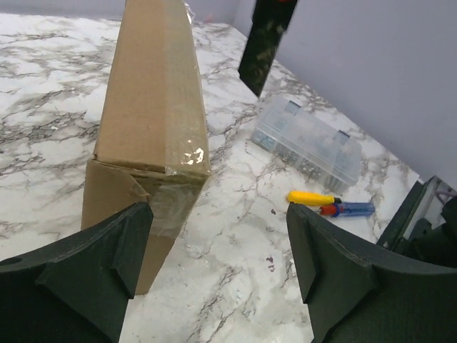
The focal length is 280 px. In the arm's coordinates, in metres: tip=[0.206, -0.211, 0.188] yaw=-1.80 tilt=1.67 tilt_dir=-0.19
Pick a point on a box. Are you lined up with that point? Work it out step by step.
Box: pixel (151, 158)
Where the gripper would land if lowered vertically: (158, 319)
Offset right in the picture: about -0.040 m
Offset up in the picture: about 0.017 m
Picture right, in the arm's axes = (cos(yaw), sin(yaw)) = (cos(-1.80), sin(-1.80)) = (-0.227, -0.974)
Picture up, in the arm's axes = (-sin(yaw), cos(yaw)) = (0.974, -0.227)
Move = offset right * picture right + offset up * picture up = -0.040 * (-0.227, -0.974) + 0.017 * (0.974, -0.227) = (0.026, 0.035) m
New position = tip + move = (0.206, -0.211) + (0.026, 0.035) = (0.232, -0.176) m
Distance to move = sqrt(0.026^2 + 0.035^2) = 0.044 m
Lined up (within 0.02 m)? 0.044 >= 0.02, so no
